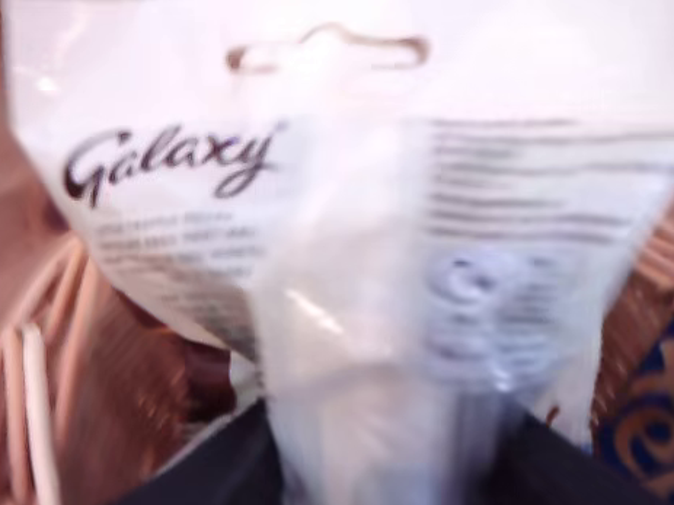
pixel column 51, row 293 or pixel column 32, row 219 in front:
pixel column 51, row 293
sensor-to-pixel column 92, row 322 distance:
15 cm
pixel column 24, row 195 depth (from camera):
34 cm
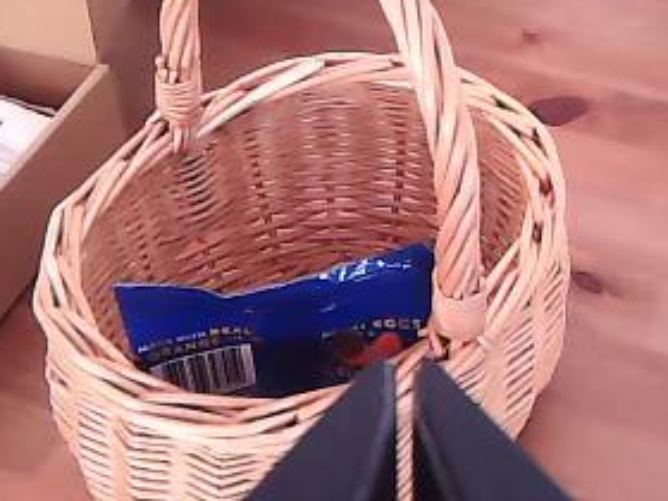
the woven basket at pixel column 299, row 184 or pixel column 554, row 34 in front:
the woven basket at pixel column 299, row 184
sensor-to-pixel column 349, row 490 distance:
10 cm
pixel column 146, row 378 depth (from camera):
37 cm
